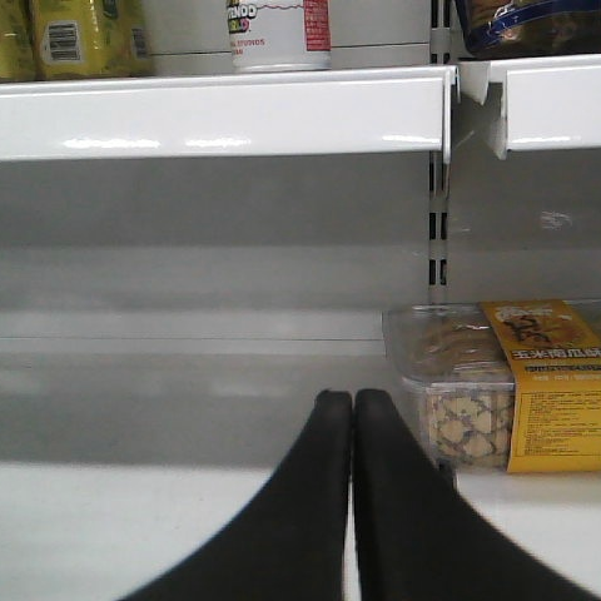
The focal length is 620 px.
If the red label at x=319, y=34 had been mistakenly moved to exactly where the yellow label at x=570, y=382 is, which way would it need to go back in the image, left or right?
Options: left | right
left
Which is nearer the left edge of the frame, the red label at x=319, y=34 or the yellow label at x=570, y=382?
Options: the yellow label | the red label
the red label
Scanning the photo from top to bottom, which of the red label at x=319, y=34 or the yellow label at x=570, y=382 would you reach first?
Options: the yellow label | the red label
the red label
